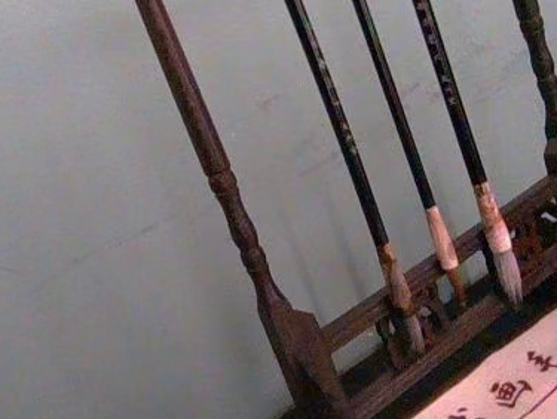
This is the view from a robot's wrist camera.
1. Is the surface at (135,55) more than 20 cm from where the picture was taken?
yes
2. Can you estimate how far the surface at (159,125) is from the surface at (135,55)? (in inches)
That's roughly 1.8 in.
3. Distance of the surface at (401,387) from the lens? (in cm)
About 29.5 cm.
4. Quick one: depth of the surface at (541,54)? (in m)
0.338 m from the camera.
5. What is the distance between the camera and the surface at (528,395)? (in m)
Somewhere near 0.291 m.
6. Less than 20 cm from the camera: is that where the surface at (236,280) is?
no
